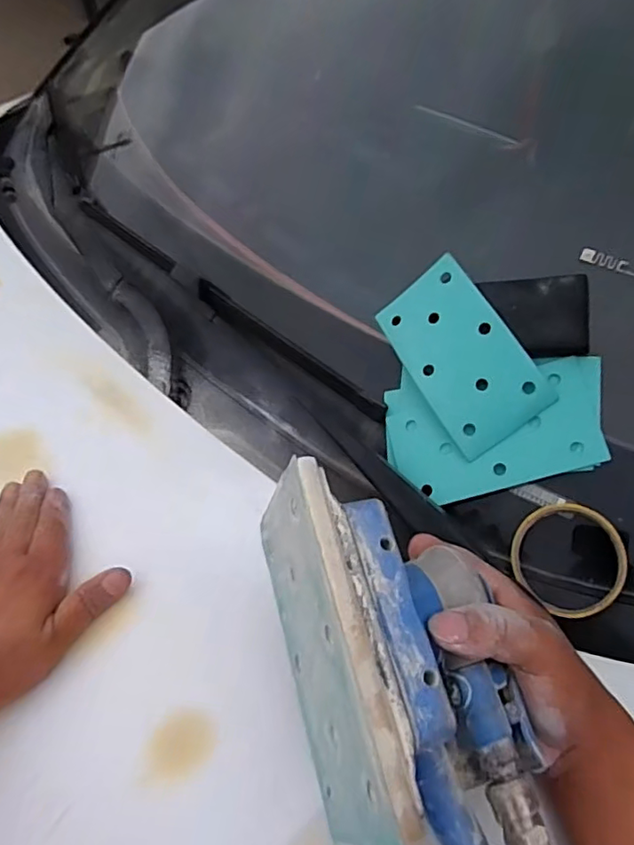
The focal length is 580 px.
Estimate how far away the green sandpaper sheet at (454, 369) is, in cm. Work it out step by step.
Edges: (408, 287), (516, 431)
Physical span: about 17.3 cm
Span in the image = sqrt((516 - 408)^2 + (431 - 287)^2) = 180 px
Distance from the camera = focal length * physical span / span in the image = 580 * 17.3 / 180 = 55.7 cm
